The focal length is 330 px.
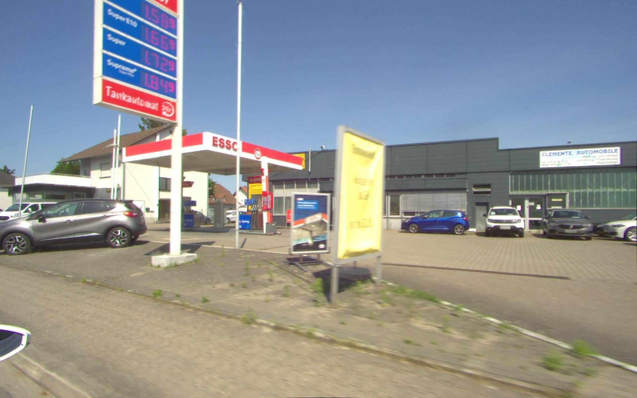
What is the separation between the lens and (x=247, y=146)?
57.5 ft

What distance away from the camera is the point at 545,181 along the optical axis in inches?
820

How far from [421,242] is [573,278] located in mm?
7244

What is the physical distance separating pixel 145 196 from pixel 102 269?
28858 millimetres

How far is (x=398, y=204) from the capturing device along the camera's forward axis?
2258 cm

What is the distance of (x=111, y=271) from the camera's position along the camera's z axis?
666 centimetres

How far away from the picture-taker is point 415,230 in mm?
19926

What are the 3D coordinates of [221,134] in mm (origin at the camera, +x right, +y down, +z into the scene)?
(-4778, -3310, 15976)

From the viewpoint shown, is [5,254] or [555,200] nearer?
[5,254]

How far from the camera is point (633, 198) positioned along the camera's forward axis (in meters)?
19.1

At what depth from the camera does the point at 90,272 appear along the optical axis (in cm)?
659

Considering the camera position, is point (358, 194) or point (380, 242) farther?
point (380, 242)

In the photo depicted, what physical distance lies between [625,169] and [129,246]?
2605 centimetres

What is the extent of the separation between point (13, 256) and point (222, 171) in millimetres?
16819

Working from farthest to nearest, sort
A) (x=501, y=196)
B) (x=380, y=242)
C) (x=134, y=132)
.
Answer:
(x=134, y=132) → (x=501, y=196) → (x=380, y=242)

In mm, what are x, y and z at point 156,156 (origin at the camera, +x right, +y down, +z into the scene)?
(-8723, -2525, 17517)

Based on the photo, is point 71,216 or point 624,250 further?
point 624,250

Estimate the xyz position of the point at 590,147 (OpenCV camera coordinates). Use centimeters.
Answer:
(1650, -336, 1980)

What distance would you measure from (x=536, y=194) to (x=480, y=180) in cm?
338

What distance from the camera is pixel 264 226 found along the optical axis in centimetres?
1853

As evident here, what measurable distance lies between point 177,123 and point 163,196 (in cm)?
2986

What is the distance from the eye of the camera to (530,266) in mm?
7882

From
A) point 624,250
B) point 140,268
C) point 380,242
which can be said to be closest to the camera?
point 380,242
